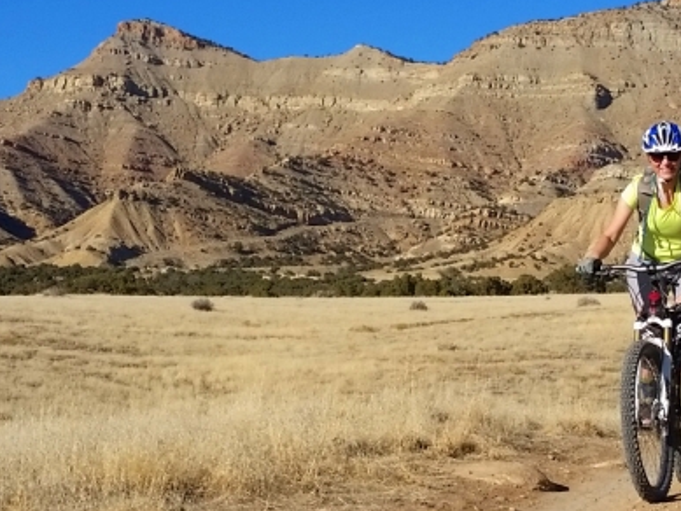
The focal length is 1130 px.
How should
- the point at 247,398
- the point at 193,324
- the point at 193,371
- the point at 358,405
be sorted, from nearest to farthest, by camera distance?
the point at 358,405 < the point at 247,398 < the point at 193,371 < the point at 193,324

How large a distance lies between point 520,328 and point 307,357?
971 centimetres

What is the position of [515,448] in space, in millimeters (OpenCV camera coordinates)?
(1613, 1783, 10423)

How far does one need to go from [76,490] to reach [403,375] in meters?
16.5

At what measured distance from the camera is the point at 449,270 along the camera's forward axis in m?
79.4

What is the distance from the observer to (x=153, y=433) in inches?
358

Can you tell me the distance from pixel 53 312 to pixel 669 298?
1360 inches

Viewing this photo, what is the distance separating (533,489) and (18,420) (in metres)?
6.46

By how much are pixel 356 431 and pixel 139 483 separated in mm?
2652

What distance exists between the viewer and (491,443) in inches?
400

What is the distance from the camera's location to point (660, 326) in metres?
7.50

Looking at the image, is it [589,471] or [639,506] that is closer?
[639,506]

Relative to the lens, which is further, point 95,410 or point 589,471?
point 95,410

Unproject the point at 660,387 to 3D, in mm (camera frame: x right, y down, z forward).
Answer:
(2127, 878, 7504)

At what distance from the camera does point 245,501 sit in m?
7.43

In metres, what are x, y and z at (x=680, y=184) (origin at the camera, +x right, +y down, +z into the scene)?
(2.27, -0.47, 7.52)

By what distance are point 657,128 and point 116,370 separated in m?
20.5

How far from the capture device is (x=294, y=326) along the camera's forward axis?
38895 mm

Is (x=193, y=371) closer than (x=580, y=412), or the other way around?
(x=580, y=412)

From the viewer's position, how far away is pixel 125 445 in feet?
27.0

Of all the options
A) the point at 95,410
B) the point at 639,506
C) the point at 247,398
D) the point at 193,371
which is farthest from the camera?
the point at 193,371

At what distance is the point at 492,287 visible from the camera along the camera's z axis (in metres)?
63.2

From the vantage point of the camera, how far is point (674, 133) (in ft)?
24.3
